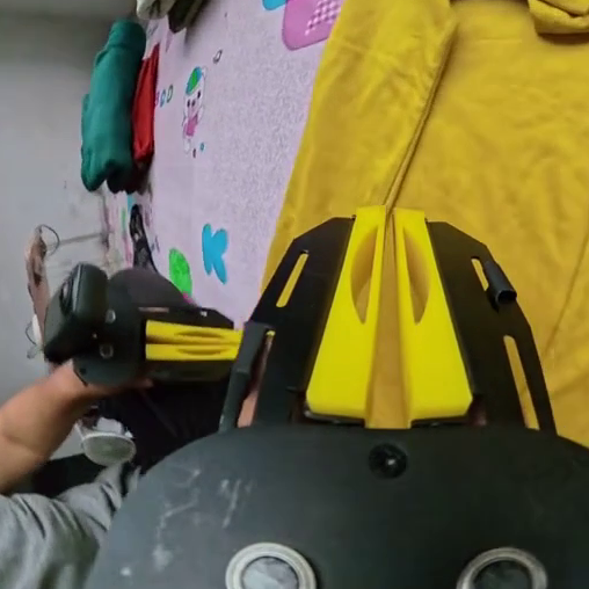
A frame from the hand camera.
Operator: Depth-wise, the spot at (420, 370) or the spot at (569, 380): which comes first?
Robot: spot at (420, 370)
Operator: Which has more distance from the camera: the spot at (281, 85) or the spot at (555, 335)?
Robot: spot at (281, 85)
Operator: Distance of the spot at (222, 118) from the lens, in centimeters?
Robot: 40.8
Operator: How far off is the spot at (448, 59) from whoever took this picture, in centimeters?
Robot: 15.1
